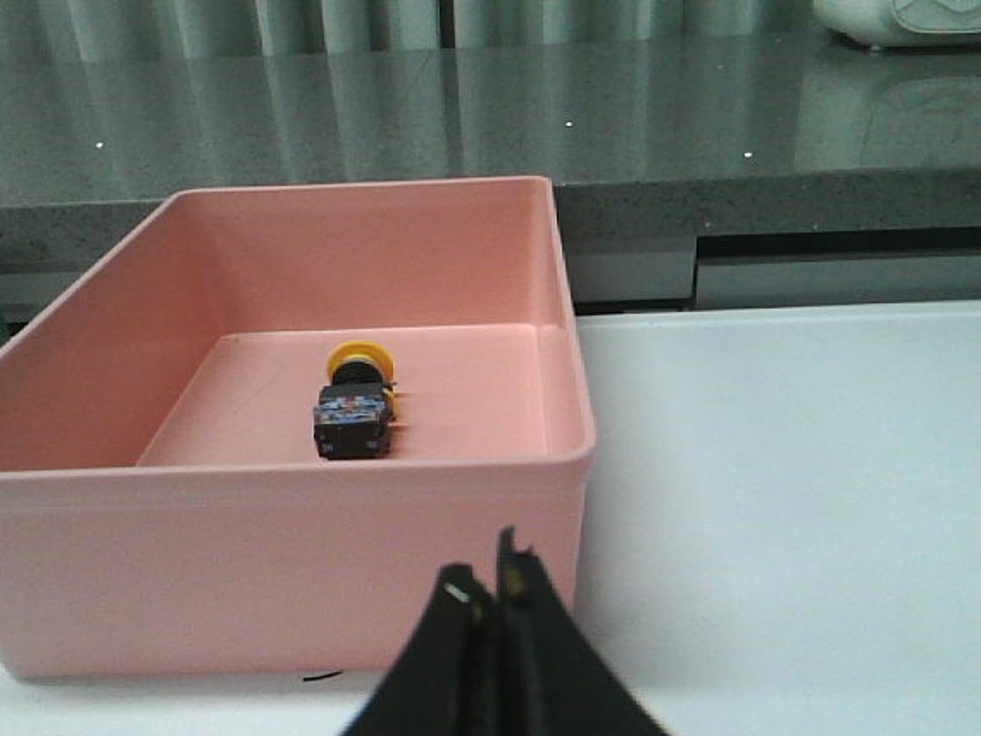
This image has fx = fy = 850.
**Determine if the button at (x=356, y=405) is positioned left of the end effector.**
Yes.

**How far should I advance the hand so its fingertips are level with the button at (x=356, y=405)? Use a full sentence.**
Only counting the approach direction, the button at (x=356, y=405) is forward of the fingertip plane by 308 mm.

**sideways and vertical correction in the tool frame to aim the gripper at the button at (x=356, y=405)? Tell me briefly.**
It's 68 mm to the left and 88 mm down.

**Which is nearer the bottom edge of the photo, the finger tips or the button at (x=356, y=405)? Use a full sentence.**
The finger tips are closer to the bottom edge than the button at (x=356, y=405).

